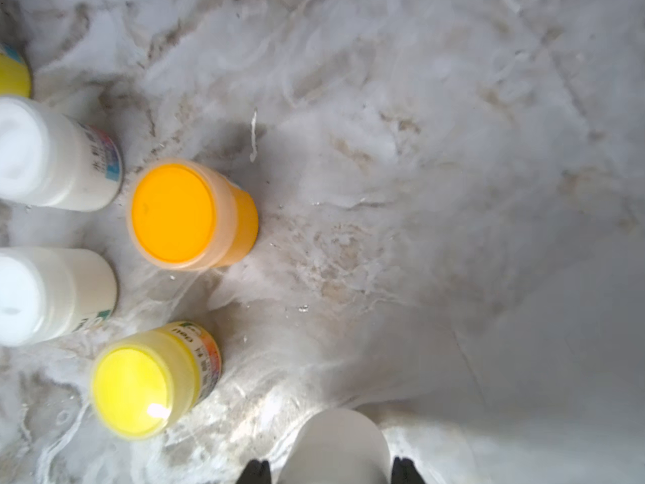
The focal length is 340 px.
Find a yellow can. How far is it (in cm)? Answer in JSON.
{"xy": [155, 371], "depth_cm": 11.4}
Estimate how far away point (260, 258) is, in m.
0.140
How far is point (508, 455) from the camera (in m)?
0.130
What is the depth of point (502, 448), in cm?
13.0
